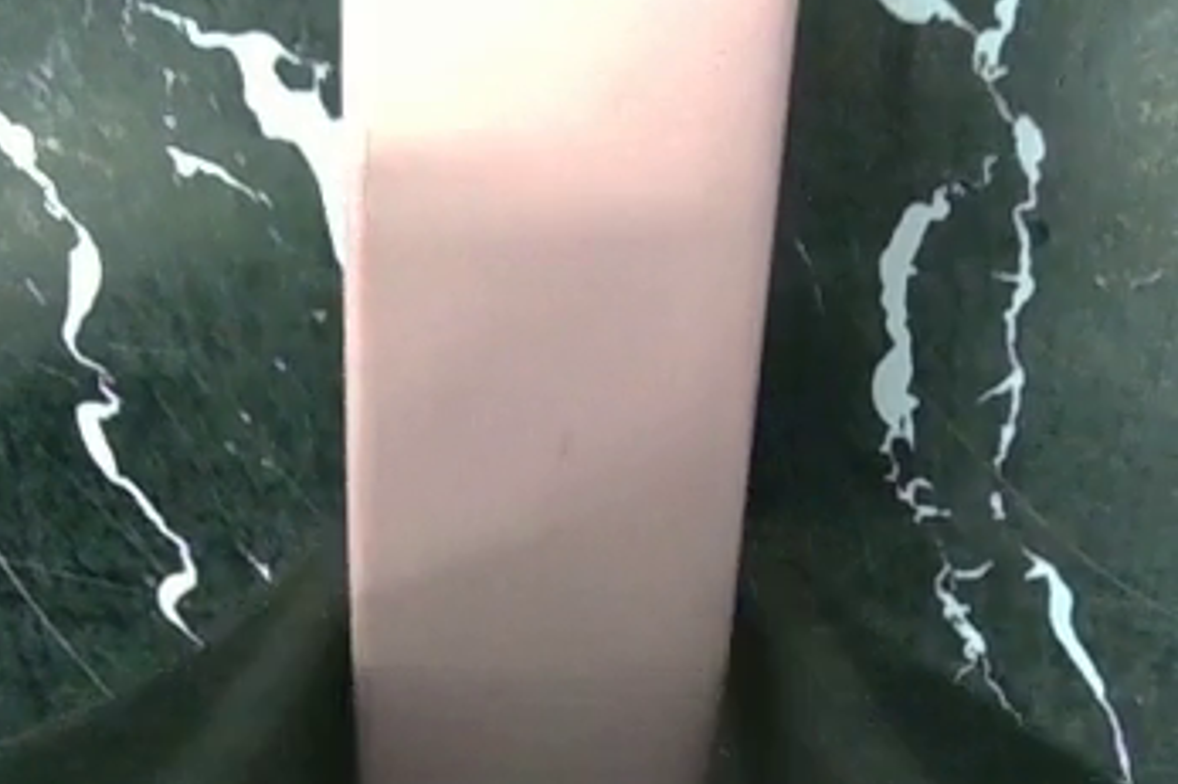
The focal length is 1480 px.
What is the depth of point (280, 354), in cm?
15.9
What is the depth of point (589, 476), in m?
0.11
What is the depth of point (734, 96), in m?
0.10
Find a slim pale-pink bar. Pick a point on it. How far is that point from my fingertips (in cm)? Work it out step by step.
Where the fingertips would meet: pixel (550, 549), depth: about 14.9 cm
Slim pale-pink bar: pixel (572, 42), depth: about 9.3 cm
Ahead = object depth - fingertip depth = 9.3 - 14.9 = -5.6 cm
Right of the fingertips: about 0.2 cm
Down from the fingertips: about -3.9 cm
Distance = sqrt(ahead^2 + right^2 + down^2) = sqrt((-5.6)^2 + 0.2^2 + (-3.9)^2) = 6.8 cm
